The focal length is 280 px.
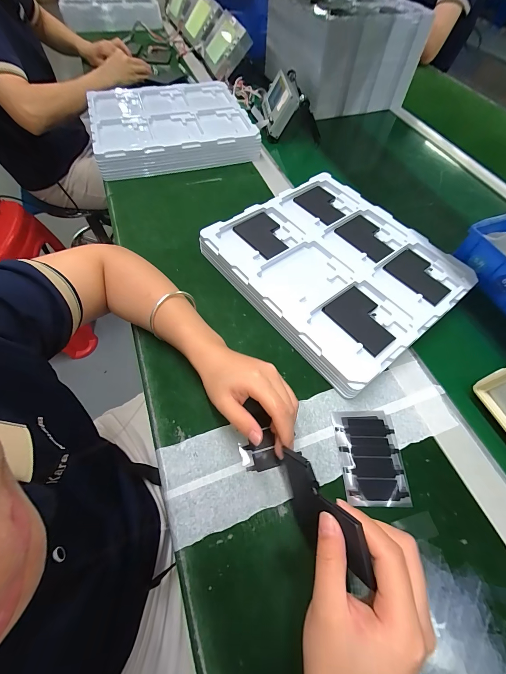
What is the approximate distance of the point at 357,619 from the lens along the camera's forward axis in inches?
6.20

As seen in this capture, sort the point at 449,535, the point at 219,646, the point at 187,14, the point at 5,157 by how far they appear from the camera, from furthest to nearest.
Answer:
the point at 187,14 > the point at 5,157 > the point at 449,535 > the point at 219,646

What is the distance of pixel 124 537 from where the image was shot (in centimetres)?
32.5

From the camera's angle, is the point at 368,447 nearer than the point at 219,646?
No

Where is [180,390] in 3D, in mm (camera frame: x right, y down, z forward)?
(-86, 63, 327)

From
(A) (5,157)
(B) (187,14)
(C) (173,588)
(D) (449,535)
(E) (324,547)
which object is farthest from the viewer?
(B) (187,14)

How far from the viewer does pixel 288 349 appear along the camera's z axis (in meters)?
0.372

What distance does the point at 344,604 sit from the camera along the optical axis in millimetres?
161

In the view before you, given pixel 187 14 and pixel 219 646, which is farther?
pixel 187 14

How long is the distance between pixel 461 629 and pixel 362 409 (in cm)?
19.4

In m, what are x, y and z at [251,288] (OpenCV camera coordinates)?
(-0.003, -0.067, 0.381)

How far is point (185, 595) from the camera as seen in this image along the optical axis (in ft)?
0.782

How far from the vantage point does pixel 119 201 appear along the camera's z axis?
0.510 m

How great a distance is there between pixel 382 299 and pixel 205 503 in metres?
0.328

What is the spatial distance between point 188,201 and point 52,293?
34.4 centimetres

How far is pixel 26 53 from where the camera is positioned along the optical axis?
62.0 centimetres

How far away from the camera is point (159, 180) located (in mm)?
556

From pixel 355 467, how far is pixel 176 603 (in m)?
0.342

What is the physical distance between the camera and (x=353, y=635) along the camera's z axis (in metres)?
0.153

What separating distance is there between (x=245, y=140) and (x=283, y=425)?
0.566m

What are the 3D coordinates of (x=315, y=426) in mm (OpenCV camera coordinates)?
(73, 103, 319)

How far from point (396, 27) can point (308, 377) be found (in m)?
0.786

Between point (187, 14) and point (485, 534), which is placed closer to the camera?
point (485, 534)
